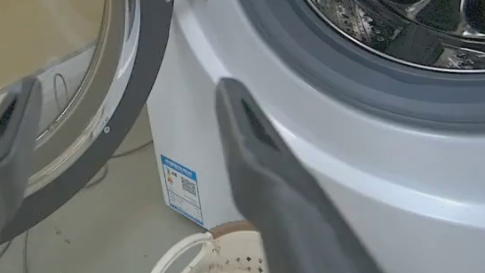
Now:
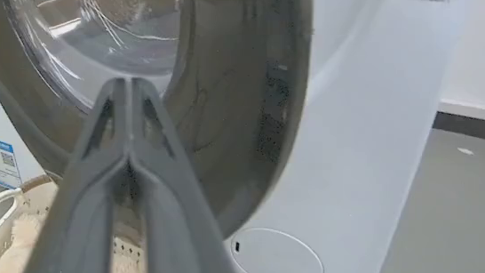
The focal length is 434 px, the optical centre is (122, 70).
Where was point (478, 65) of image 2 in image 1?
out of view
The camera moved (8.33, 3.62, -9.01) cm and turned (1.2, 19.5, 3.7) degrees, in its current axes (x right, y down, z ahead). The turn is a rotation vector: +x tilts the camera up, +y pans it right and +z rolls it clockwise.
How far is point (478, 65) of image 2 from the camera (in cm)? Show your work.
Same point in image 1: out of view, so can't triangulate
Depth ≈ 78.4 cm
